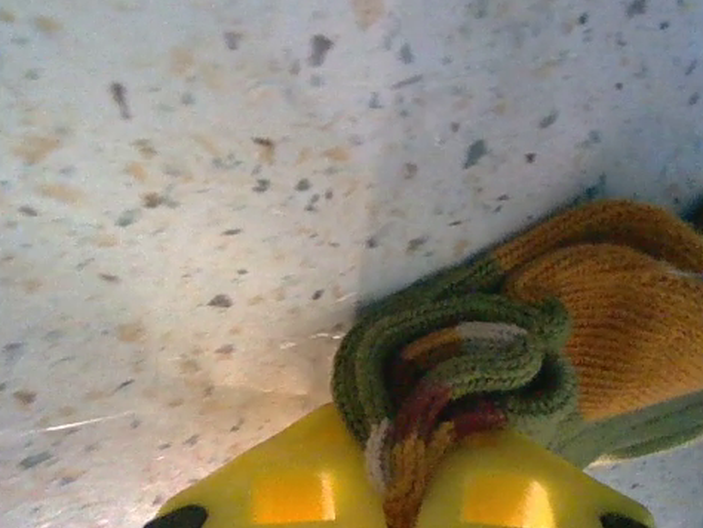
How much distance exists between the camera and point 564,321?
0.092 m

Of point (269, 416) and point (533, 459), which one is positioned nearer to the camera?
point (533, 459)

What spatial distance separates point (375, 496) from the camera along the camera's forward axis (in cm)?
6.8

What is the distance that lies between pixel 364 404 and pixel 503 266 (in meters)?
0.031

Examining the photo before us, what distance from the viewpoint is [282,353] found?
0.090 meters

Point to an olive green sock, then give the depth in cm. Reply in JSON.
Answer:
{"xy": [631, 309], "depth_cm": 9.2}

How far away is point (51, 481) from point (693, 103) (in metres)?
0.115

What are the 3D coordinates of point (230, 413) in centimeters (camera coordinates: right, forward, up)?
(-1.9, 9.4, -2.3)

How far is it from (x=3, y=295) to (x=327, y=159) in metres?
0.039

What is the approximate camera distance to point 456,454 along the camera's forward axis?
0.076 metres

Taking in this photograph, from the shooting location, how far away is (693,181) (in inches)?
4.00

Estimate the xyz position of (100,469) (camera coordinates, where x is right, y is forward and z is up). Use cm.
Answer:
(-3.8, 9.1, -3.1)

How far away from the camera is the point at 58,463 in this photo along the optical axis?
8.7 cm

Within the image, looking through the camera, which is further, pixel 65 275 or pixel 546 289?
pixel 546 289

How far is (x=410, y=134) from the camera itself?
0.073 metres

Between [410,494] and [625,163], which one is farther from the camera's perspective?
[625,163]

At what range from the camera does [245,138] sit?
65 mm
